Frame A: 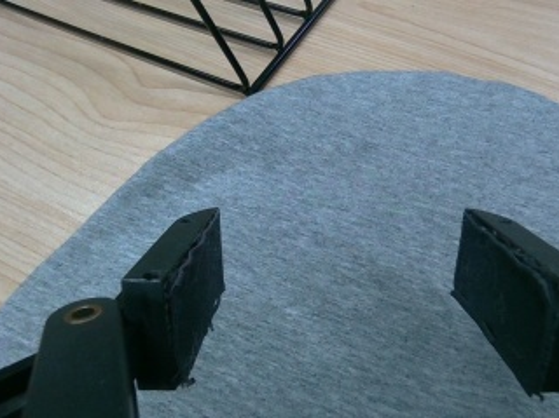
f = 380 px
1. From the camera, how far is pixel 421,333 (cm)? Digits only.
11.9
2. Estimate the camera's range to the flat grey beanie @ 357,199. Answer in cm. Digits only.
14.5
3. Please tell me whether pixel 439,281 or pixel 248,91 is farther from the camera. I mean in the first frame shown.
pixel 248,91
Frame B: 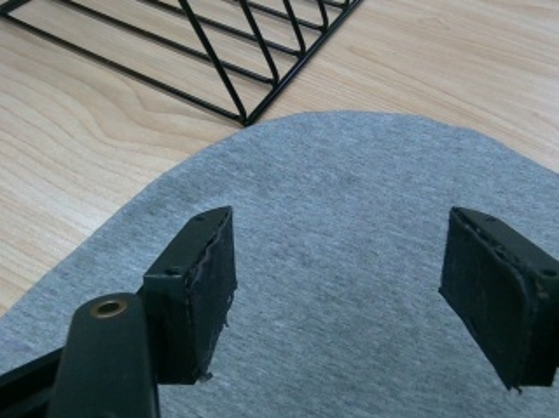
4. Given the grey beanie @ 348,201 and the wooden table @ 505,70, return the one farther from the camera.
wooden table
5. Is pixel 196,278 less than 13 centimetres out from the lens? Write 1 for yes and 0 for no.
1
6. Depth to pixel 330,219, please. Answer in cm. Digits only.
16.7
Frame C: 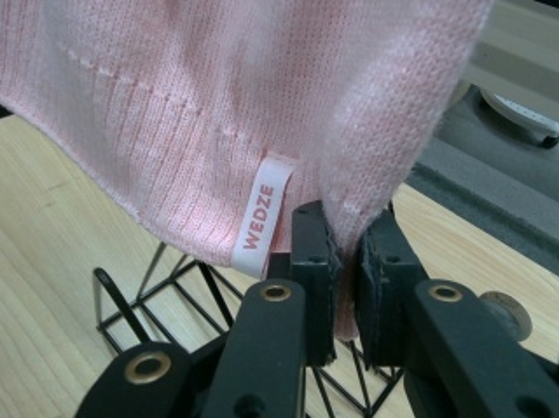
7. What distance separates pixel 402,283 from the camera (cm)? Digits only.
7.5
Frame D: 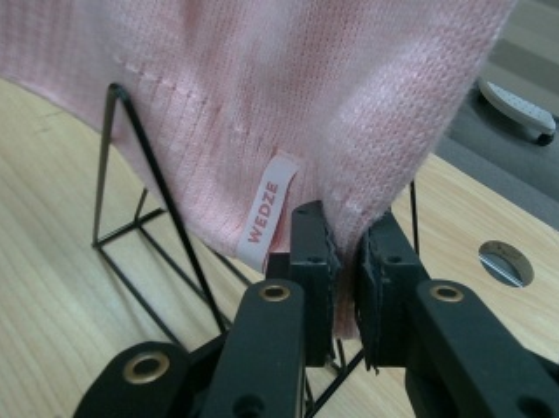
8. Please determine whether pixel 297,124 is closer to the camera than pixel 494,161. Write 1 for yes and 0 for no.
1
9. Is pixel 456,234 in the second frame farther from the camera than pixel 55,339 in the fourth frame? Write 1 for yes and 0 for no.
0
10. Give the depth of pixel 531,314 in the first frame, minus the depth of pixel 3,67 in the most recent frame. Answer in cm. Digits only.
-7.9
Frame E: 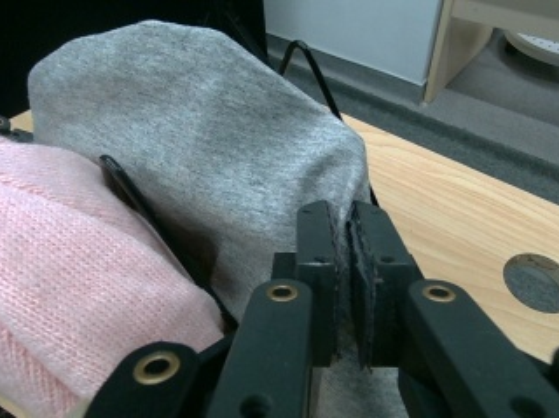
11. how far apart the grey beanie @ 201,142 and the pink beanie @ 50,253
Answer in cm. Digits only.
5.0
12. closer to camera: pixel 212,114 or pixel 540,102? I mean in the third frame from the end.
pixel 212,114
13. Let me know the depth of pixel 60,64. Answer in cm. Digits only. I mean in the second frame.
22.9
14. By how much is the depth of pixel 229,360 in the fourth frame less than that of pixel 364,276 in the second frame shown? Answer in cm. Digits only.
9.8
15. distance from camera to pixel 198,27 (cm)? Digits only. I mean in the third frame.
12.1
